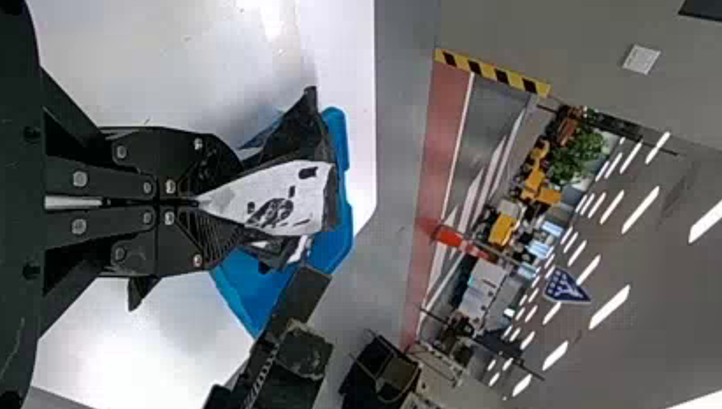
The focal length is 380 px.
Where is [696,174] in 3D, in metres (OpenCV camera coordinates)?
(4.476, -0.399, 4.981)

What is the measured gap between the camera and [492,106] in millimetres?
4677

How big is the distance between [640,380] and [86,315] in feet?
15.951

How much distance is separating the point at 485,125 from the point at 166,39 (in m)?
4.892

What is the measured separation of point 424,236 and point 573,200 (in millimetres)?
7540

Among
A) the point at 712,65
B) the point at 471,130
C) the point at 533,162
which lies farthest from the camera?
the point at 533,162

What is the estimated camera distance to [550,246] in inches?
359.68

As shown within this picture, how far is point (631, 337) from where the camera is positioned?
4.308 metres

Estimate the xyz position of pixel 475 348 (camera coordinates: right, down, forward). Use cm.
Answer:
(229.0, 289.3, 759.1)

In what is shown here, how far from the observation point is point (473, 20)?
229.9 cm

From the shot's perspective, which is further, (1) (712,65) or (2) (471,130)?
(2) (471,130)

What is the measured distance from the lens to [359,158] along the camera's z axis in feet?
2.363

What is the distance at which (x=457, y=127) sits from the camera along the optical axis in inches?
153.41

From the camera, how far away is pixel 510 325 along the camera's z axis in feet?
27.409

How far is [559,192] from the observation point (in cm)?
1014.1

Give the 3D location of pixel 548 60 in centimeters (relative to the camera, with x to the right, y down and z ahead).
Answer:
(109.8, -84.3, 219.2)

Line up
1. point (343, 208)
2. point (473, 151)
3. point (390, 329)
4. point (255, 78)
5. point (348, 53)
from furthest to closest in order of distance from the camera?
point (390, 329) > point (473, 151) > point (343, 208) > point (348, 53) > point (255, 78)

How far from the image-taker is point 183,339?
51.2cm

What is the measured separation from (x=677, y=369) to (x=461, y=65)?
3.337m

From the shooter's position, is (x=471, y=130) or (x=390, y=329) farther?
(x=390, y=329)

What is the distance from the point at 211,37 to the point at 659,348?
488.6 centimetres

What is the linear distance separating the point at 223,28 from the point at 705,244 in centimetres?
523.0

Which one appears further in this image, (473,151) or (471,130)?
(473,151)
